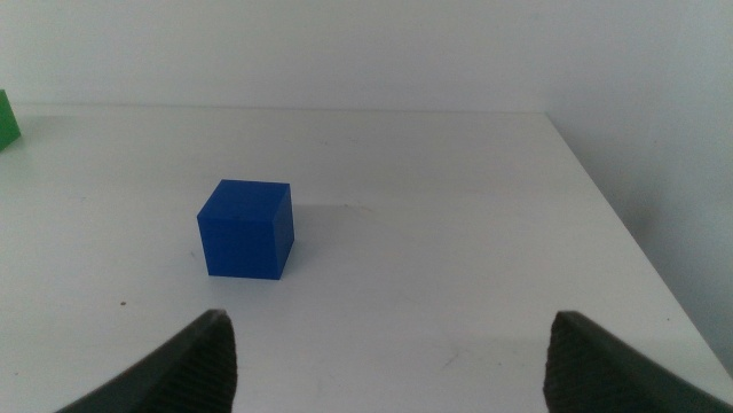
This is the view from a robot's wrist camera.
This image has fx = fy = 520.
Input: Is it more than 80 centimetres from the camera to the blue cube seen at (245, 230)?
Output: No
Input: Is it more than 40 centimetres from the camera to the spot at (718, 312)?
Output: Yes
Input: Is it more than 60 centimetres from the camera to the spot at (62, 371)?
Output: No
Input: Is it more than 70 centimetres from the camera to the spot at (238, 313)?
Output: No
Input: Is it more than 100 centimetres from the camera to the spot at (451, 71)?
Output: No
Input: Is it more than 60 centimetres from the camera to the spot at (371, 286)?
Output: No
